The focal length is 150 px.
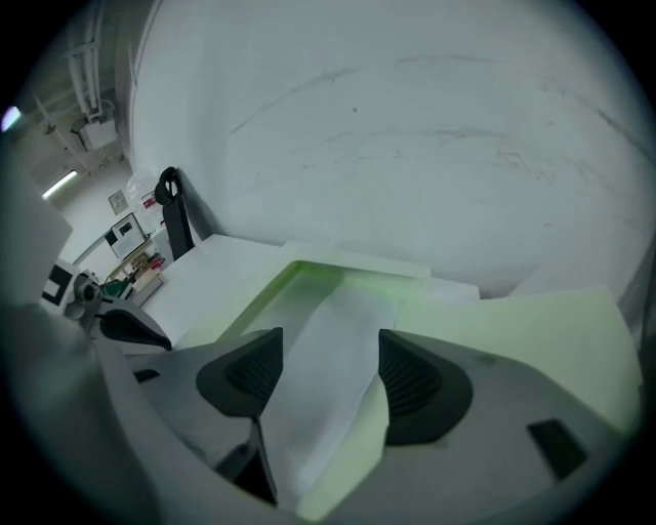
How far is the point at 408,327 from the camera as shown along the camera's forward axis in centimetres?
18.2

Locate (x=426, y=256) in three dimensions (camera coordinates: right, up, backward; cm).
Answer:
(18.8, 0.4, -27.3)

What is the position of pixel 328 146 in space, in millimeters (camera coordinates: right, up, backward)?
(-3, 198, -237)

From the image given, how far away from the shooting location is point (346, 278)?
265 mm

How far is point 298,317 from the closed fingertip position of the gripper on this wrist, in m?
0.132

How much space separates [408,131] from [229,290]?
46.9 centimetres

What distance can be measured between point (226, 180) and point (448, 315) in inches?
25.73

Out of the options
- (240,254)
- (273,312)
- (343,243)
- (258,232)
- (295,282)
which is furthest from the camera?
(258,232)

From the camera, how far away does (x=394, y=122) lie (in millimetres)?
171

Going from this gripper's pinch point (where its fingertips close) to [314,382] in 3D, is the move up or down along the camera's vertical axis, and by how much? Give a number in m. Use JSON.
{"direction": "down", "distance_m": 0.096}

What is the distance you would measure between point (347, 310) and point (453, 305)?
0.158 m

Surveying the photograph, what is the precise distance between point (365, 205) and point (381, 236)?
2.73 inches

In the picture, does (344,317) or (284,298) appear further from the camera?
(284,298)

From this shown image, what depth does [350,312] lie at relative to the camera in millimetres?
220

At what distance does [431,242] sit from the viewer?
25.3cm

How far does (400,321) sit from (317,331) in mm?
116

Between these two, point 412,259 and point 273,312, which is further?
point 412,259

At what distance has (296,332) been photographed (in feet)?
0.688

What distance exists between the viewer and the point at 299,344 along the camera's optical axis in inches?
7.76

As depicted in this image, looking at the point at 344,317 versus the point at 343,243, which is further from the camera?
the point at 343,243

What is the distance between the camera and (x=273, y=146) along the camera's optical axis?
280 mm

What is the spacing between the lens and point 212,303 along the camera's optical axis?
1.015 ft

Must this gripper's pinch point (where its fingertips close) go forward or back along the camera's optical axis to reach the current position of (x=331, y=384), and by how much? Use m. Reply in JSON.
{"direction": "forward", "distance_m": 0.048}

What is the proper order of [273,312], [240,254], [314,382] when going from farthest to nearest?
[240,254]
[273,312]
[314,382]

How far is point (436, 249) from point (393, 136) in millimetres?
205

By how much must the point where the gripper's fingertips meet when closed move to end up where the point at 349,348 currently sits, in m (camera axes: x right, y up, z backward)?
(0.031, -0.062, -0.077)

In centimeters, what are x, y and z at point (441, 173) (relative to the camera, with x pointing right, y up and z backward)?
(16.4, 12.6, -18.3)
